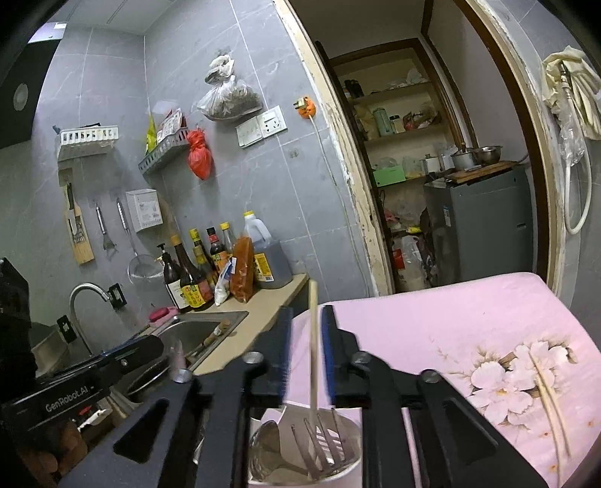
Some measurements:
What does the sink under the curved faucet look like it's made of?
Stainless steel

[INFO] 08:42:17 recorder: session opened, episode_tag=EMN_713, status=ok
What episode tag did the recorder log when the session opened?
The recorder logged the episode tag EMN_713.

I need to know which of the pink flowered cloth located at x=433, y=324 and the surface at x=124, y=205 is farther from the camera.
surface at x=124, y=205

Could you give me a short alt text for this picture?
A wide-angle view of a grey-tiled kitchen with a sink, bottles on the counter and a table covered in a pink floral cloth.

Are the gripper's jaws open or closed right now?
Open

